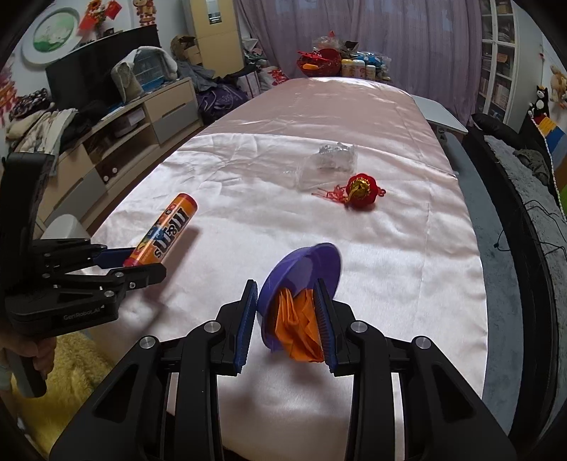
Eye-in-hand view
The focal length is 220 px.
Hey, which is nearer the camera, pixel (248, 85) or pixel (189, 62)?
Pixel (189, 62), I think.
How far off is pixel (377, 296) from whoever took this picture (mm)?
Roughly 165 millimeters.
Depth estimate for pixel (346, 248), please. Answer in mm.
Close to 201 millimeters.
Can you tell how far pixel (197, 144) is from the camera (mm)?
394 millimeters.
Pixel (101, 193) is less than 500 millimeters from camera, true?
No
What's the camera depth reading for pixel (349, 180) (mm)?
Roughly 233 millimeters from the viewpoint.
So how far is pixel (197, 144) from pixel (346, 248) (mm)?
Roughly 360 millimeters in a straight line.
